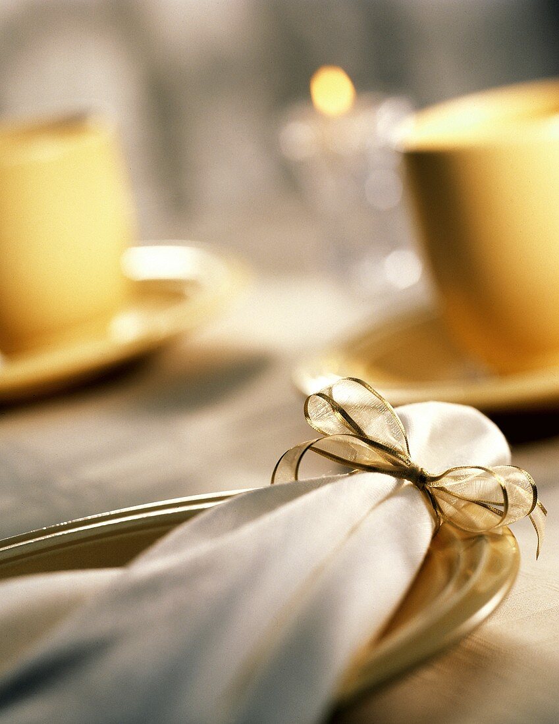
If you stretched a string from the ribbon bow at (389,455) straight to the ribbon tail at (538,524), how long would it be? (in centimetres) A rough figure will do. Spell it out.
six centimetres
How far into the scene is the ribbon bow at (389,455), counting from the camera? (in centimetres) A rough figure will do. Spell it out.
fifty centimetres
Looking at this picture, how long is the ribbon bow at (389,455)? (in centimetres) A rough figure will do. Spell it out.
ten centimetres
So how far away from us is the ribbon tail at (538,524) in this picture? (in centimetres) A rough figure will do. Spell it out.
fifty centimetres
